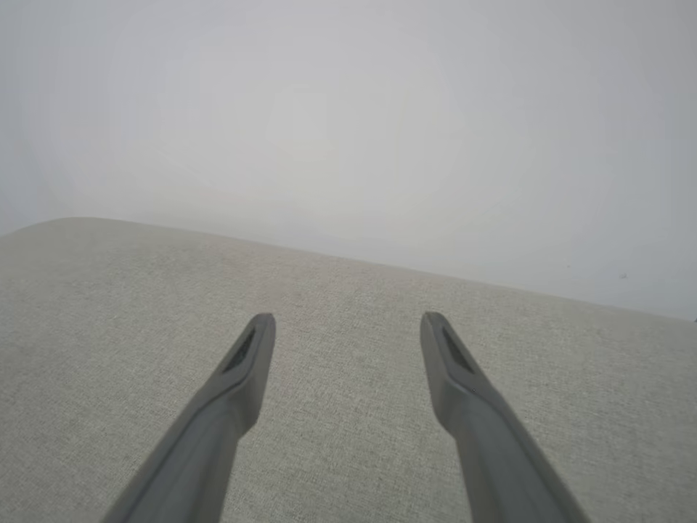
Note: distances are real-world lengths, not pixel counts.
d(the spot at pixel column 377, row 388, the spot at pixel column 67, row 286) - 0.34 metres
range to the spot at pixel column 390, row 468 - 0.20 metres
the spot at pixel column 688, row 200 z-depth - 0.41 metres
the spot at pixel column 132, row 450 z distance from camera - 0.21 metres
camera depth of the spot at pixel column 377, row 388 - 0.24 metres
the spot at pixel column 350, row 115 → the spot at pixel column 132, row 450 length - 0.44 metres
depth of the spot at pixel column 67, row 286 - 0.36 metres
